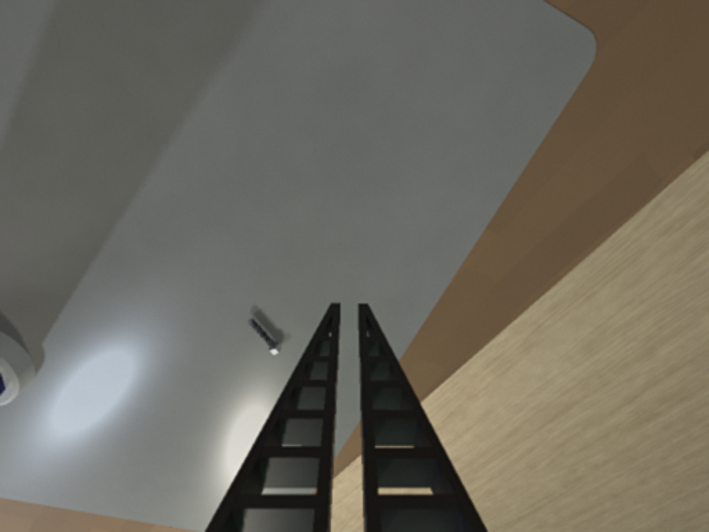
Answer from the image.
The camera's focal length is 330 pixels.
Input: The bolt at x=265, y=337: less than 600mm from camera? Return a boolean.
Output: True
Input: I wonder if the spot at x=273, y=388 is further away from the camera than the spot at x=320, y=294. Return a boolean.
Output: True
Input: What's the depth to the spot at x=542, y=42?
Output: 198mm
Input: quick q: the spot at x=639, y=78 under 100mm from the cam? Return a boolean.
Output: False
